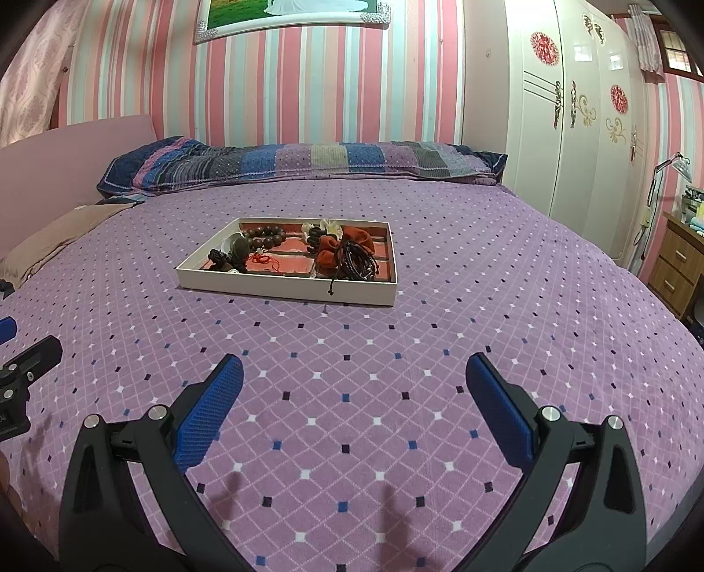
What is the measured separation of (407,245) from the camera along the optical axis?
0.53m

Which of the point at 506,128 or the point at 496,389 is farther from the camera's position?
the point at 506,128

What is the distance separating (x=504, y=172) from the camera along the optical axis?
118.0 centimetres

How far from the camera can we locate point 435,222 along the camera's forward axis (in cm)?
65.0

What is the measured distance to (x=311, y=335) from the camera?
0.30 m

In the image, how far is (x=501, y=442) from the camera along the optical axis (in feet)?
0.23

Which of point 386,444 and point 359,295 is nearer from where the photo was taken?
point 386,444

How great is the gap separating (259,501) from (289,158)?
1231 millimetres

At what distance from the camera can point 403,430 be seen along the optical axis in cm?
19.7

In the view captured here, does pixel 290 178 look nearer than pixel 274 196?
No

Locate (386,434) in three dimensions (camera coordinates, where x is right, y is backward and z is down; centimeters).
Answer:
(2.8, -19.3, 12.4)

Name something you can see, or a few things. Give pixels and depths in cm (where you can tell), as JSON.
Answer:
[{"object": "red cloth pouch", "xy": [360, 237], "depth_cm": 44.6}, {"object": "white wardrobe", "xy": [581, 132]}, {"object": "dark bead bracelet", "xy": [265, 236]}]

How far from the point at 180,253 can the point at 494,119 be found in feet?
5.20

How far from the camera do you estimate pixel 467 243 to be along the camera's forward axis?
54.6 cm

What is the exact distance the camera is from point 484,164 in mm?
1218

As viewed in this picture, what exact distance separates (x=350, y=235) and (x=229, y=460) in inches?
14.28

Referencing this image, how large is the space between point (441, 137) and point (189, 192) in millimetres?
1609

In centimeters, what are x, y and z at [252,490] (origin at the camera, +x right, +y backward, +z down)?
(-7.1, -14.4, 15.2)
